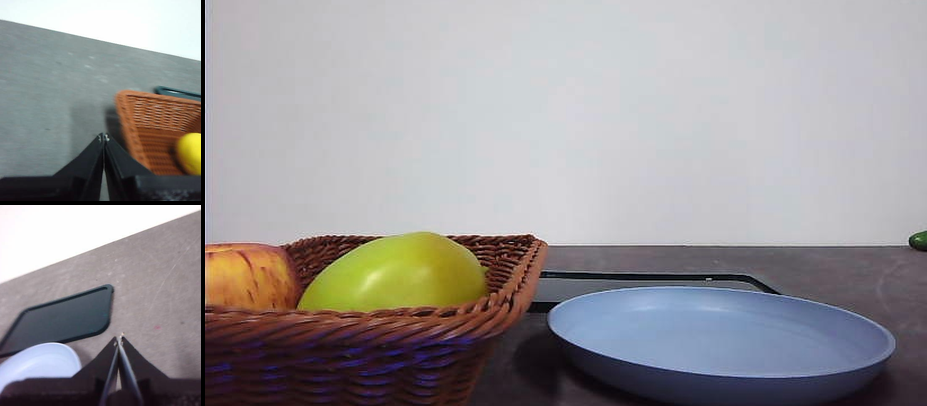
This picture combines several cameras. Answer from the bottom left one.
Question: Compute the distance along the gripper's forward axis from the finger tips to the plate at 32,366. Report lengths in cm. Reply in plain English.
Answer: The gripper's remaining advance to be level with the plate at 32,366 is 16 cm.

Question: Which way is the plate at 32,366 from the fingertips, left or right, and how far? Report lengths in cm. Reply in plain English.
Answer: The left/right displacement of the plate at 32,366 relative to the tool tip is 15 cm to the left.

